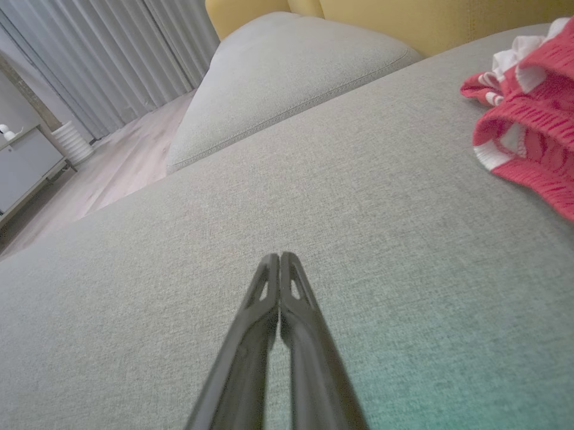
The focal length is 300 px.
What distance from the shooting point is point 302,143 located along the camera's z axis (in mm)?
295

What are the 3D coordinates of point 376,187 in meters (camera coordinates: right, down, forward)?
(0.059, -0.018, 0.200)

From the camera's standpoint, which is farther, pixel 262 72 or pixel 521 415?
pixel 262 72

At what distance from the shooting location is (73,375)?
178 millimetres

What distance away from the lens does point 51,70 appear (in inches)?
126.16

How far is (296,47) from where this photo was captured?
2.479 feet

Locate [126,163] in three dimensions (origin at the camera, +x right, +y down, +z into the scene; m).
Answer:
(-1.180, -0.380, 2.151)

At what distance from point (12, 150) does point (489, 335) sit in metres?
3.034

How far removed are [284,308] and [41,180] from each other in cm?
303.1

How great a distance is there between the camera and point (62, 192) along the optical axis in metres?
2.340

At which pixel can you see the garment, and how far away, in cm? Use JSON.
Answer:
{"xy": [569, 137], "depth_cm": 13.0}

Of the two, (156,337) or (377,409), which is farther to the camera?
(156,337)

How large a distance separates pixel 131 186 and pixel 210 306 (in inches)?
69.80

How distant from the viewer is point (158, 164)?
180.3cm

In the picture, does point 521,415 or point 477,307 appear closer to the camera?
point 521,415

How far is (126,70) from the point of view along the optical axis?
3298 millimetres

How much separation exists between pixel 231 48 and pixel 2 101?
2.531m

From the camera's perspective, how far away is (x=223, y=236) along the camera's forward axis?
0.222m
